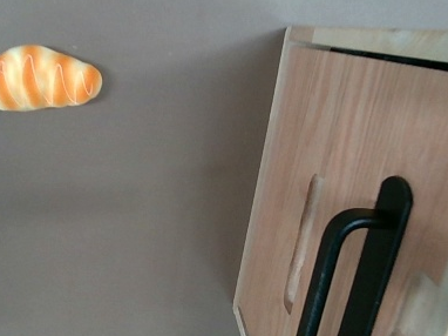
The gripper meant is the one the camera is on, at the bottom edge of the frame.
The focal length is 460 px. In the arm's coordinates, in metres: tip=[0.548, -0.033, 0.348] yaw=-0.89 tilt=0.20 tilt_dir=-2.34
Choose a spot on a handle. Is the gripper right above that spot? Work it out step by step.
Handle: pixel (387, 217)
Going straight down, the gripper lands at: (139, 120)
Error right in the image ≈ 0.139 m
Error up in the image ≈ 0.003 m
Image right, in the arm's axes = (cos(yaw), sin(yaw)) = (cos(-0.89), sin(-0.89)) = (0.629, -0.777)
Image up, in the arm's axes = (-sin(yaw), cos(yaw)) = (0.777, 0.629)
Move = error right · image right + error up · image up = 0.139 · (0.629, -0.777) + 0.003 · (0.777, 0.629) = (0.090, -0.106) m
New position = tip + move = (0.548, -0.033) + (0.090, -0.106) = (0.638, -0.139) m
Distance to move = √(0.090² + (-0.106)²) = 0.139 m
Lined up (within 0.02 m)? 0.139 ≥ 0.02, so no
